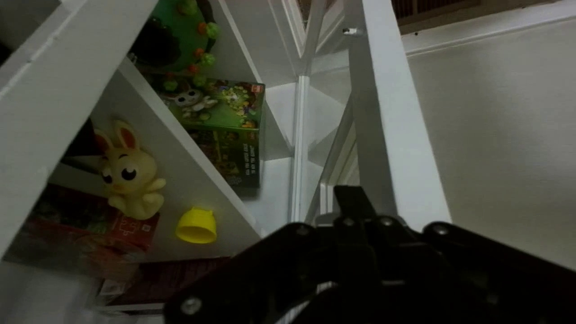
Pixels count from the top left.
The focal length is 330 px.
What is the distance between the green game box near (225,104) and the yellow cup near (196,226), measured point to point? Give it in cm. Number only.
24.3

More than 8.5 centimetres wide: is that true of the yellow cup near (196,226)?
no

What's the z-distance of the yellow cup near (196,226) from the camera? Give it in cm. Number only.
44.6

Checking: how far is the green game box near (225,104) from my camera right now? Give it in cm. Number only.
59.4

